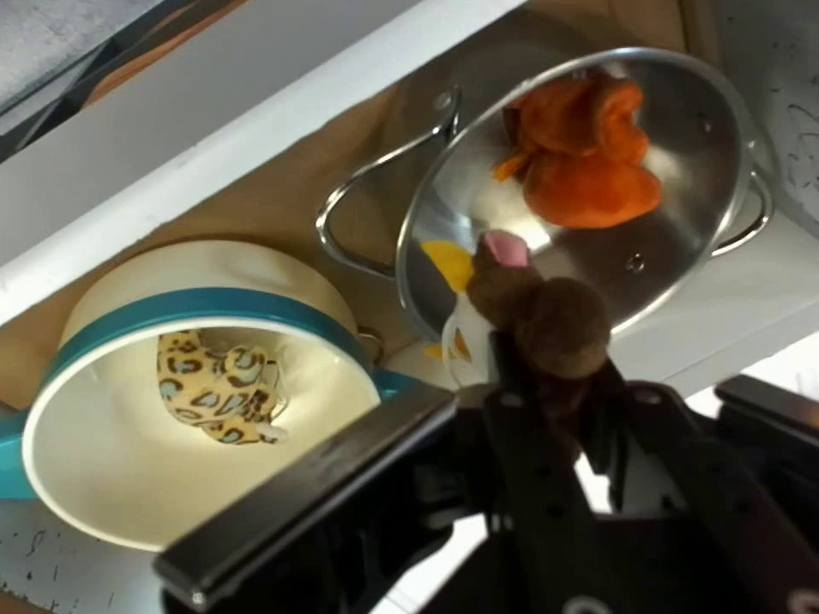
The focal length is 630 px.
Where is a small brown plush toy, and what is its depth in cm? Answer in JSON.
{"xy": [563, 327], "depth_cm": 14.2}
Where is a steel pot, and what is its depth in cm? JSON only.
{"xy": [678, 245], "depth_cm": 24.3}
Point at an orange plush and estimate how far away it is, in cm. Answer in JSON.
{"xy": [589, 190], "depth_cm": 21.5}
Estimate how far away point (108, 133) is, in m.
0.192
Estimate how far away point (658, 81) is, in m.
0.201
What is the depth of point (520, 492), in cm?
9.3
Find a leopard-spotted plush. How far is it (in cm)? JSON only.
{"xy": [216, 391], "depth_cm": 24.4}
